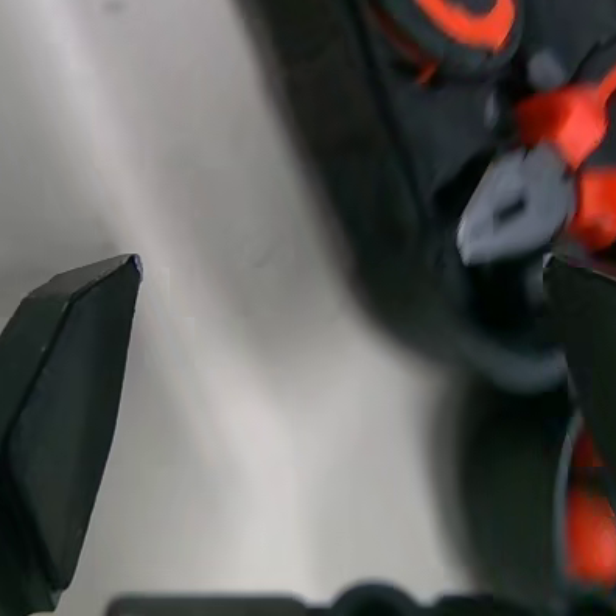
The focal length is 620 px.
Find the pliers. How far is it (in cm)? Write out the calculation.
Location: (537, 192)
Edges: (539, 95), (604, 249)
Apparent size = sqrt((604 - 539)^2 + (249 - 95)^2) = 167 px
Real size: about 4.2 cm
Depth = focal length * real size / apparent size = 620 * 4.2 / 167 = 15.6 cm
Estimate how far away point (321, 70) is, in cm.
13.2
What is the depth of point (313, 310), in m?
0.132
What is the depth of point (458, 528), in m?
0.145
